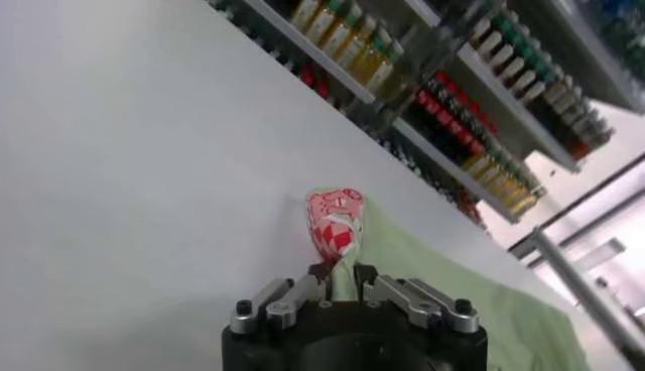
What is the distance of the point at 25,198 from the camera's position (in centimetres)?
13.7

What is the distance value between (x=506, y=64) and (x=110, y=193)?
150.6 cm

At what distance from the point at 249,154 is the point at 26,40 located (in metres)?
0.151

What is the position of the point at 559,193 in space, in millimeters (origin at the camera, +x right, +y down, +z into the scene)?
(1608, 14, 2233)

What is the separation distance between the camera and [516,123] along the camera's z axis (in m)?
1.713

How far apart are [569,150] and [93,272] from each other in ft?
6.118

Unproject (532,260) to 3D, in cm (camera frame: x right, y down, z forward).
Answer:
(161.8, 53.6, 254.2)

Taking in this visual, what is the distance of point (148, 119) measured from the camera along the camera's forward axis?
0.218 metres

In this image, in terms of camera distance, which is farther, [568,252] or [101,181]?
[568,252]

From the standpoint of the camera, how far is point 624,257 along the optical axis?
8.279ft

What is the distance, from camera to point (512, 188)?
1549 millimetres

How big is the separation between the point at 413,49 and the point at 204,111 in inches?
45.45

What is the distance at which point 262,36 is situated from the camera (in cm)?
140.6

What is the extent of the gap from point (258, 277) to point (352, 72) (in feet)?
3.999

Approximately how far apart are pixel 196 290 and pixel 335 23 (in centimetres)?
124.2

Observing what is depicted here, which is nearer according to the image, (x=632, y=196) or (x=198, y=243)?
(x=198, y=243)

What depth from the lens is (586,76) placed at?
1502 millimetres

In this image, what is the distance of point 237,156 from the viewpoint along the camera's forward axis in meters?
0.259

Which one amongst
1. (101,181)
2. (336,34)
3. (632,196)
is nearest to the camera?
(101,181)

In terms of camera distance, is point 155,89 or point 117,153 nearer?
point 117,153

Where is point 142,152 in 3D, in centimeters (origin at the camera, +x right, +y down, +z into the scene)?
(-10.6, -2.3, 19.6)

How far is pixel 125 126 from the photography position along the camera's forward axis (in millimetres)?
200

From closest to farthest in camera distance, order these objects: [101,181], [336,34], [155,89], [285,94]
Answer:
[101,181] → [155,89] → [285,94] → [336,34]
